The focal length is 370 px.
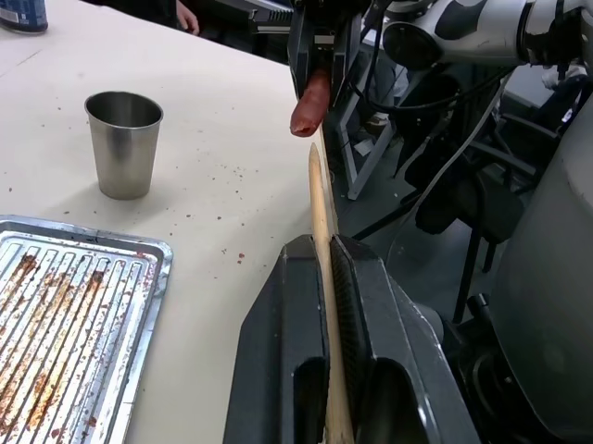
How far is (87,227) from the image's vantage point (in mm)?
314

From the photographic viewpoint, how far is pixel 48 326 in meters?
0.241

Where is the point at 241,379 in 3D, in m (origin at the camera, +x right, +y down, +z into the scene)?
(-0.009, 0.026, 0.061)

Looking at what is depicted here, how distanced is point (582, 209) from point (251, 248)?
27.7 centimetres

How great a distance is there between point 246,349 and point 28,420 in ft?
0.713

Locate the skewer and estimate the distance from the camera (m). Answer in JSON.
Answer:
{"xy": [319, 207], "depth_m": 0.113}

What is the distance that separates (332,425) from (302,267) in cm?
3.0

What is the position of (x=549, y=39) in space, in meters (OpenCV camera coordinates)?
(0.224, -0.163, 0.314)

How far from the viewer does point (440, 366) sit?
60 millimetres

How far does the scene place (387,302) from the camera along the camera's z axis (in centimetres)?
6.8

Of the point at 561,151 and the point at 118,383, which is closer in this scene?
the point at 118,383

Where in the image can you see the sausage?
(309,104)

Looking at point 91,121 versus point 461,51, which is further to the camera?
point 461,51

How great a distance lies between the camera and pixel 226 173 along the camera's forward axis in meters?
0.426

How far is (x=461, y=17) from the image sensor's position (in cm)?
36.0

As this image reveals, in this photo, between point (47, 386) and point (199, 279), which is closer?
point (47, 386)

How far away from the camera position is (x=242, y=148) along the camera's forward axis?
473mm

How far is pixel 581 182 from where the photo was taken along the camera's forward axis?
10.98 inches

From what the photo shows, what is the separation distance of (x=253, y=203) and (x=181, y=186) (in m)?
0.078
